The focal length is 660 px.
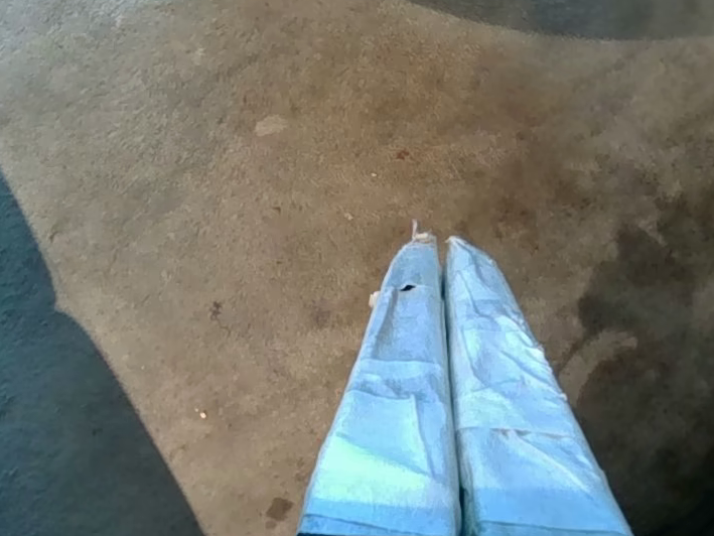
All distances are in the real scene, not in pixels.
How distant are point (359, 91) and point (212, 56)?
0.458 ft

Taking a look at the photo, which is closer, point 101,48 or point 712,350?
point 712,350

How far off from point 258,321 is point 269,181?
129mm

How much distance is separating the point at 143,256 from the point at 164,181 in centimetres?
7.2

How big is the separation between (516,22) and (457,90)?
8.2cm

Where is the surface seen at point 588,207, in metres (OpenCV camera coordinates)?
(0.210, -0.055, 0.587)

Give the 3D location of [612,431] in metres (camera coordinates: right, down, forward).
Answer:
(0.232, 0.148, 0.578)

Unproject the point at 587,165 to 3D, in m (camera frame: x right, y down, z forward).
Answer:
(0.209, -0.092, 0.589)

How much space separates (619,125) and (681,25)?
107 millimetres

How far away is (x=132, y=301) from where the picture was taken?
0.61m

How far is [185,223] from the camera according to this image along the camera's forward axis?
612mm

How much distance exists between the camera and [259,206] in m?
0.61

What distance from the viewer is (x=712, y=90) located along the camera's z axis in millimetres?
584

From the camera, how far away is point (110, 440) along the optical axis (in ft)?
2.00

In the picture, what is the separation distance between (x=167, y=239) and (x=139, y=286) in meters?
0.05

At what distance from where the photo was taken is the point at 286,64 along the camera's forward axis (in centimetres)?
61.2

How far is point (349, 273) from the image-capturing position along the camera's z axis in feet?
1.97

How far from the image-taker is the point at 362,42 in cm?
60.8

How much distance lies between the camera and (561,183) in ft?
1.94
